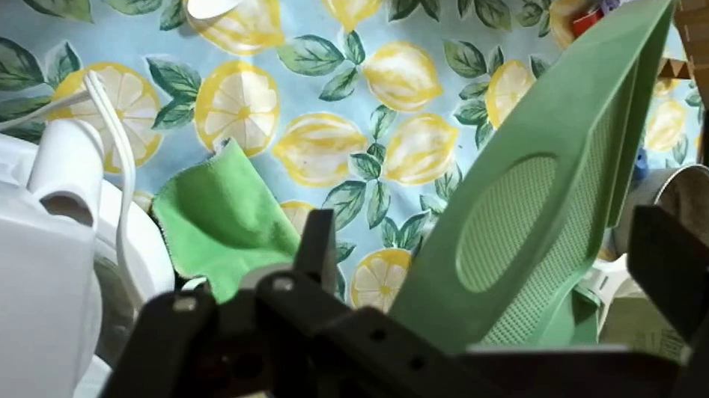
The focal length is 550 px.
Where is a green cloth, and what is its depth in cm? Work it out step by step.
Location: (230, 234)
Opposite edges: (170, 258), (271, 194)
Apparent size = sqrt((271 - 170)^2 + (258 - 194)^2) = 120 px
Actual size ≈ 8.9 cm
Depth = focal length * actual size / apparent size = 550 * 8.9 / 120 = 40.8 cm
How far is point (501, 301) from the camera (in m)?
0.146
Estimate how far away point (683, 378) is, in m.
0.076
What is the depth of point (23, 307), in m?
0.124
